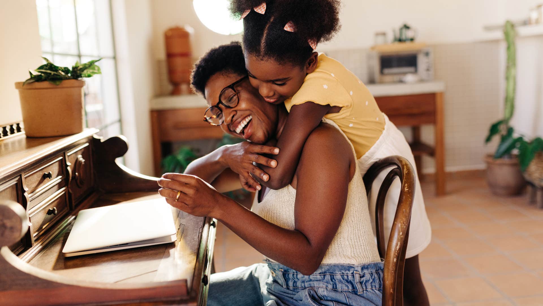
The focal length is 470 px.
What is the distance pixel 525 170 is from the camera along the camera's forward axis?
3822 millimetres

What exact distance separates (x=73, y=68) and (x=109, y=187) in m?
0.41

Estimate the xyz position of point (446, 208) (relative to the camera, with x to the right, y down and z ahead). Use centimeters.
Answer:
(153, 48, 405)

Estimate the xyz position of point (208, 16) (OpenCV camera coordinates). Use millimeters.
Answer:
(-614, -1335, 4547)

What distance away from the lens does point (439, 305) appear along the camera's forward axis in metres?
2.45

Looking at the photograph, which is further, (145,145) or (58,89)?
(145,145)

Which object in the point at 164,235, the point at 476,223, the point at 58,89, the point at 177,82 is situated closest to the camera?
the point at 164,235

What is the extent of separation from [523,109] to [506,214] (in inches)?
50.2

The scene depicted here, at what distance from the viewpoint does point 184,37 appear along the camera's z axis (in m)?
4.32

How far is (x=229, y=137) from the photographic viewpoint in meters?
4.04

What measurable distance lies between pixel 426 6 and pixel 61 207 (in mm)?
4361

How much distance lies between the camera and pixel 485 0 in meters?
4.70

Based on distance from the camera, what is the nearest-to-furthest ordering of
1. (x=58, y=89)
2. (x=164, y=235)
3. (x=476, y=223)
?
(x=164, y=235) < (x=58, y=89) < (x=476, y=223)

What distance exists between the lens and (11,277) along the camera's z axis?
79 centimetres

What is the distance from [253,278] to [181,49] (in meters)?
3.27

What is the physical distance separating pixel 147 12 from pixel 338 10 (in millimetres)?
3307

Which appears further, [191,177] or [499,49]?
[499,49]

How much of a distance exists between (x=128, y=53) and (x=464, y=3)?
133 inches

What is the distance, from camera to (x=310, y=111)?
1.28m

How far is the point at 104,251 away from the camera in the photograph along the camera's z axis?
3.37 ft

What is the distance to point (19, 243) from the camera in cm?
102

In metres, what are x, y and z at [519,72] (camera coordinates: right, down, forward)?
(2.41, -0.78, 4.52)
